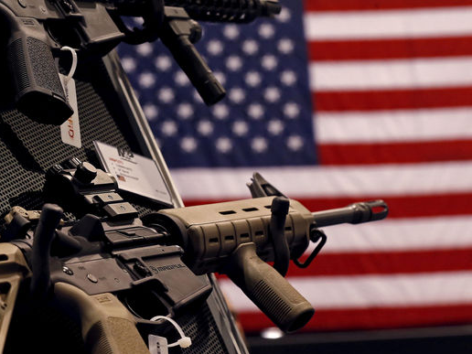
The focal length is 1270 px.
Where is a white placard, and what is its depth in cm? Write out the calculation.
Position in the image: (134, 173)
Opposite edges: (94, 144), (173, 202)
Size in pixels = sqrt((173 - 94)**2 + (202 - 144)**2) = 98 px
Physical size ~ 10.0 cm
Depth = focal length * physical size / size in pixels = 1270 * 10.0 / 98 = 129.6 cm
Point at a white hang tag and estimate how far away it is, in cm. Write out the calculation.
Position in the image: (73, 120)
Opposite edges: (68, 77), (73, 145)
Size in pixels = sqrt((73 - 68)**2 + (145 - 77)**2) = 68 px
Physical size ~ 6.8 cm
Depth = focal length * physical size / size in pixels = 1270 * 6.8 / 68 = 127.0 cm
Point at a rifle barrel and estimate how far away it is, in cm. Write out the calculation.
Position in the image: (352, 213)
Opposite edges: (315, 219), (388, 208)
Size in pixels = sqrt((388 - 315)**2 + (219 - 208)**2) = 74 px
Physical size ~ 8.1 cm
Depth = focal length * physical size / size in pixels = 1270 * 8.1 / 74 = 139.0 cm
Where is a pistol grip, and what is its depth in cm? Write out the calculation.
Position in the image: (33, 69)
Opposite edges: (2, 3), (55, 124)
Size in pixels = sqrt((55 - 2)**2 + (124 - 3)**2) = 132 px
Physical size ~ 11.5 cm
Depth = focal length * physical size / size in pixels = 1270 * 11.5 / 132 = 110.6 cm
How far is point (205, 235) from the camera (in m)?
1.157
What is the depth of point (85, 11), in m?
1.206
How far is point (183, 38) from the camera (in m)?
1.394
